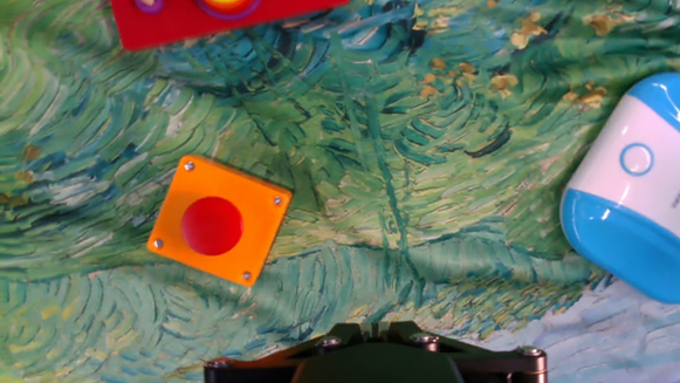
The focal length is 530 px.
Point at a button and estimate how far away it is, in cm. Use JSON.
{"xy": [637, 159], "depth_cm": 42.5}
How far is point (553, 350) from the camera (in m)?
0.464
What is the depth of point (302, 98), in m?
0.429
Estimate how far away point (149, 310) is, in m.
0.436
